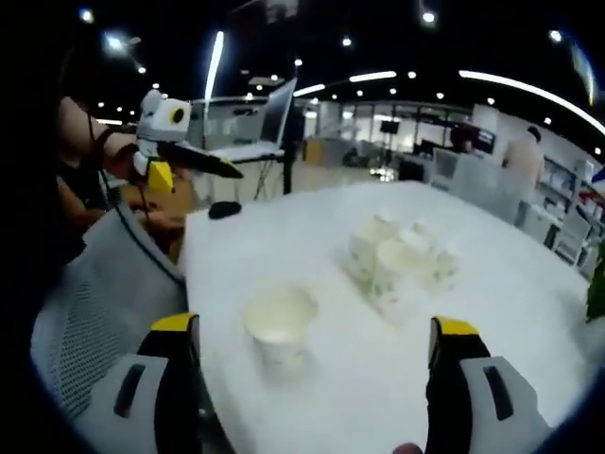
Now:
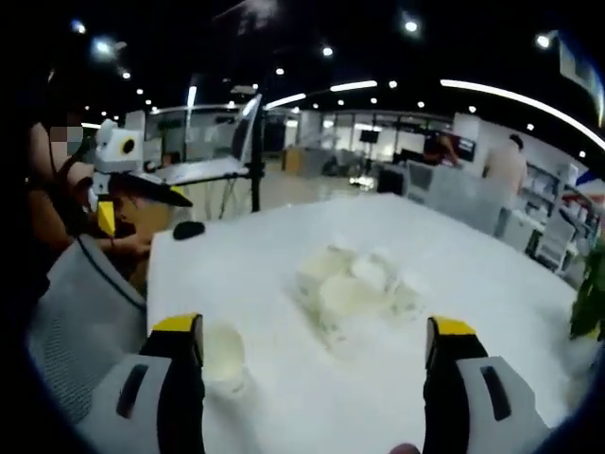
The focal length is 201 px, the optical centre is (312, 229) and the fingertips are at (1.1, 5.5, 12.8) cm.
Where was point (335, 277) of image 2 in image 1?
[386, 241]
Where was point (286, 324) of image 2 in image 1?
[338, 290]
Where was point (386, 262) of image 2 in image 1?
[427, 232]
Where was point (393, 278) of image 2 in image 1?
[434, 247]
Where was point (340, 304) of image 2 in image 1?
[395, 263]
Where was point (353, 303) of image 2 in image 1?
[405, 264]
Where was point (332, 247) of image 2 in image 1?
[378, 217]
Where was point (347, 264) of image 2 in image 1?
[394, 231]
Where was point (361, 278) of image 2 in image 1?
[409, 243]
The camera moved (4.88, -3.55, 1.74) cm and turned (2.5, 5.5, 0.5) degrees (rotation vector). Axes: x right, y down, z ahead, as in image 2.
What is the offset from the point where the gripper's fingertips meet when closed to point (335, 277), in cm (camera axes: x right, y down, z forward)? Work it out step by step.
Same point in image 1: (386, 241)
Lens distortion: too large to triangulate
Depth by eye ≈ 26.3 cm
Right of the camera = (x - centre x) * depth / focal length = (335 - 312) * 26.3 / 201 = 3.0 cm
Down from the camera = (y - centre y) * depth / focal length = (277 - 229) * 26.3 / 201 = 6.3 cm
From the fingertips = (right, down, depth) - fingertips = (3.0, 6.3, 26.3) - (1.1, 5.5, 12.8) = (1.9, 0.8, 13.5) cm
Between the fingers? no
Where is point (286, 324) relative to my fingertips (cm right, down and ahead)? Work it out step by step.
Same point in image 1: (338, 290)
Lens distortion: too large to triangulate
Depth by eye ≈ 27.4 cm
Right of the camera ≈ -3.8 cm
Down from the camera ≈ 14.2 cm
From the fingertips = (right, down, depth) - fingertips = (-3.8, 14.2, 27.4) - (1.1, 5.5, 12.8) = (-4.9, 8.7, 14.6) cm
Between the fingers? no
